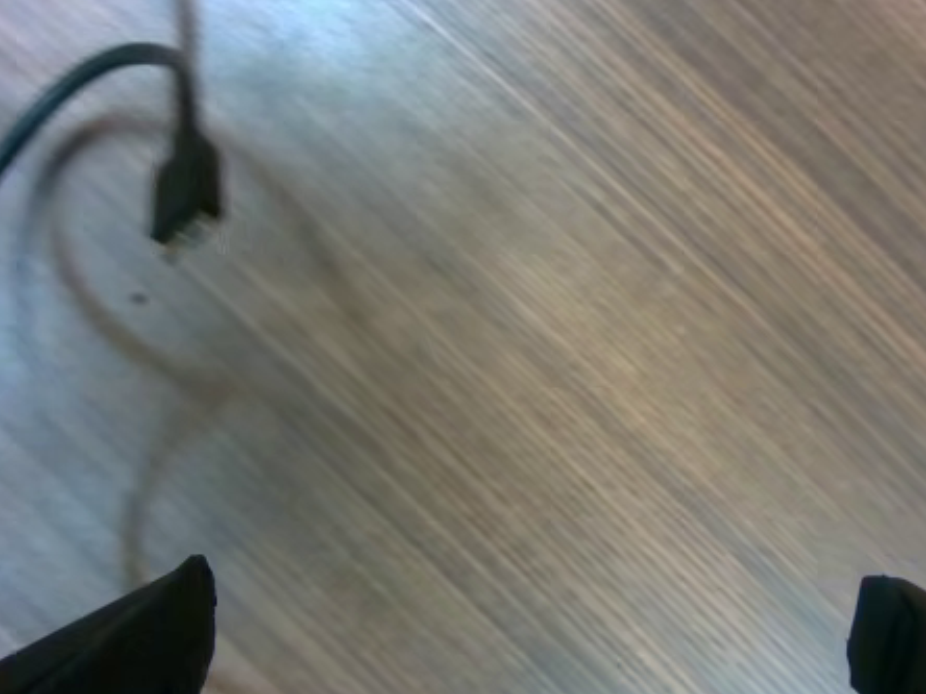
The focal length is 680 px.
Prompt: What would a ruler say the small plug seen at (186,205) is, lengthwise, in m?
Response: 0.036 meters.

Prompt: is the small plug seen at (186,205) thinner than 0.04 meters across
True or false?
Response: True.

